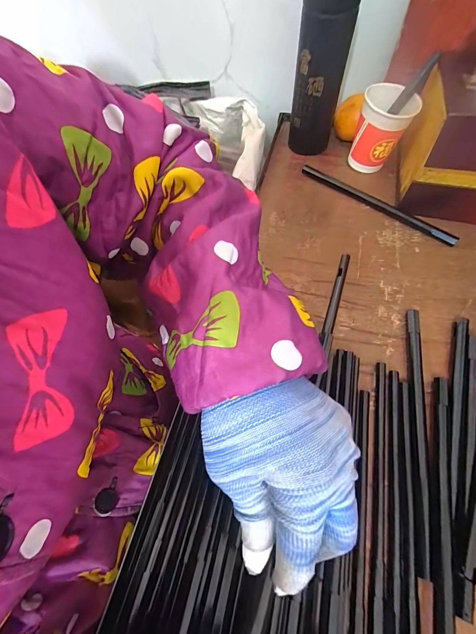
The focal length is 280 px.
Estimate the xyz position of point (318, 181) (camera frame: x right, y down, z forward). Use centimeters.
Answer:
(12.2, -20.5, 41.7)

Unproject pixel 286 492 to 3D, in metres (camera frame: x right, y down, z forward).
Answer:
(0.020, 0.074, 0.117)

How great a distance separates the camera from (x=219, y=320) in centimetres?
14.5

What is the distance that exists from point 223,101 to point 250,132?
2.99 inches

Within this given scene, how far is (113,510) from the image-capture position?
0.828ft

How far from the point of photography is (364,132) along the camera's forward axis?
38.2 cm

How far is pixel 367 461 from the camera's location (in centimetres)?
25.0

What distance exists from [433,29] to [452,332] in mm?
438

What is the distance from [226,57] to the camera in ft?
1.473

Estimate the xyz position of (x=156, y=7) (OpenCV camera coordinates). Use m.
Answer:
(-0.127, -0.484, 0.432)

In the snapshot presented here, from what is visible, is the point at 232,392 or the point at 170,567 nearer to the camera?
the point at 232,392

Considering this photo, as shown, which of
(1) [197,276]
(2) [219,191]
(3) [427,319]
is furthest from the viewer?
(3) [427,319]

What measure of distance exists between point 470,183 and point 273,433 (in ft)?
1.252

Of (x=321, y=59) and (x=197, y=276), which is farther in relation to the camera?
(x=321, y=59)

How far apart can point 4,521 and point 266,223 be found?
1.226 ft

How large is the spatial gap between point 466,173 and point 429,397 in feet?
0.833

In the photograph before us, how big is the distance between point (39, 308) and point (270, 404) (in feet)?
0.430

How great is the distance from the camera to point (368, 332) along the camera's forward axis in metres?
0.304

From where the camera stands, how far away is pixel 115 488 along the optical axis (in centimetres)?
26.3

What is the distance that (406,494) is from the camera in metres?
0.234

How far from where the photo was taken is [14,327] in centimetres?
14.1

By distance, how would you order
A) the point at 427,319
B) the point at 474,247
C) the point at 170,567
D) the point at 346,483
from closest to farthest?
the point at 346,483
the point at 170,567
the point at 427,319
the point at 474,247

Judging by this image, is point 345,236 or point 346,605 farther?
point 345,236
